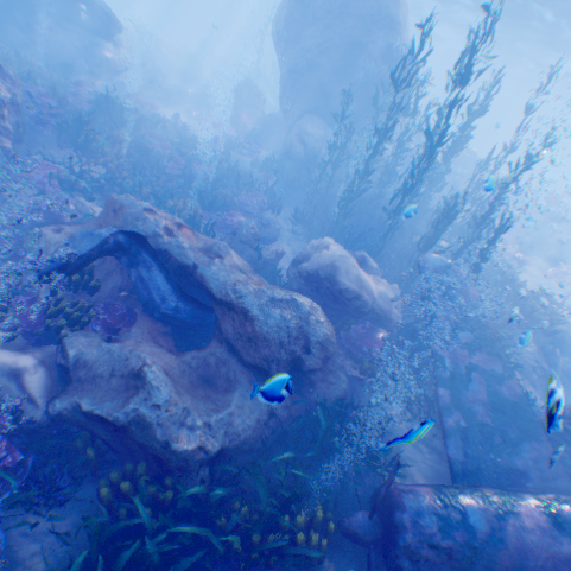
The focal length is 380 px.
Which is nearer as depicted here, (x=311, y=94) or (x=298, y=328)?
(x=298, y=328)

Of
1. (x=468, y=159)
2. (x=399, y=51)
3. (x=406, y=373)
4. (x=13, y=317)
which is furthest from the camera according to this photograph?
(x=468, y=159)

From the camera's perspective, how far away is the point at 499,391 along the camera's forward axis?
347 inches

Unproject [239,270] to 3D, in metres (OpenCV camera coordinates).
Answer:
(-1.01, -0.31, 8.19)

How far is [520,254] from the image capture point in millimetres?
26131

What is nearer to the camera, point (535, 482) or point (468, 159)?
point (535, 482)

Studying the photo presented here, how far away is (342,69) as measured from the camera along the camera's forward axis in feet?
70.5

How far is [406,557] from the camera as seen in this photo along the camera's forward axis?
5458 millimetres

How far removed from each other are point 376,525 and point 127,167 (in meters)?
12.6

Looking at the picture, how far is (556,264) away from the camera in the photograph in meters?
25.3

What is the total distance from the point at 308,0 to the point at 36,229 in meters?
19.8

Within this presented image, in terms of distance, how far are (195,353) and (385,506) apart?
14.2 feet

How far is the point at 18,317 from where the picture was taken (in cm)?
730

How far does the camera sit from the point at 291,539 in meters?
5.72

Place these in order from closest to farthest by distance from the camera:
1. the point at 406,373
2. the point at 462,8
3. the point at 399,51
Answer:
the point at 406,373, the point at 399,51, the point at 462,8

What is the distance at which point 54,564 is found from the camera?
15.9 ft

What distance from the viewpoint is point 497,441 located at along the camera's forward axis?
804 cm

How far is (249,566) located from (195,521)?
1075 millimetres

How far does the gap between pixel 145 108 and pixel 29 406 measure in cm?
2357

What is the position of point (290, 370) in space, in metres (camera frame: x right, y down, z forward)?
(0.09, 1.85, 8.09)

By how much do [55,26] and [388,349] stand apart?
22278mm

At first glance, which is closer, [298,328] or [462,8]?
[298,328]

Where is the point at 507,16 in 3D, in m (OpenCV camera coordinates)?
(15.96, -19.35, 28.94)
